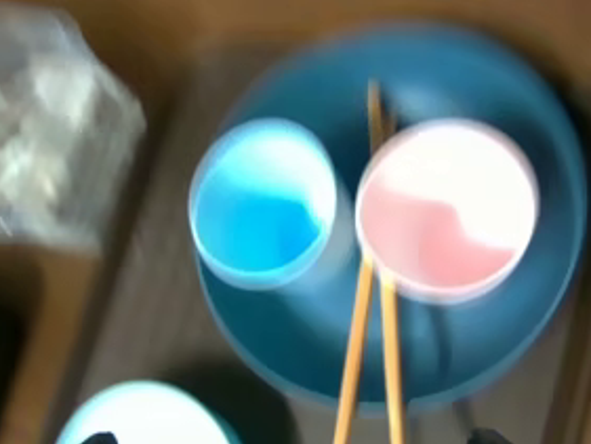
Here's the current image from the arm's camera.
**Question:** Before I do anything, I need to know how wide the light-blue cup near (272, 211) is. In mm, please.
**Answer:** It measures about 78 millimeters.

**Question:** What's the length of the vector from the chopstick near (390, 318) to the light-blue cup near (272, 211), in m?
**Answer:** Roughly 0.080 meters.

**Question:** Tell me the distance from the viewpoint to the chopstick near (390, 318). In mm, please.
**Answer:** Depth: 341 millimeters.

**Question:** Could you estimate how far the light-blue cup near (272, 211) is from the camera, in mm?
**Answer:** About 345 millimeters.

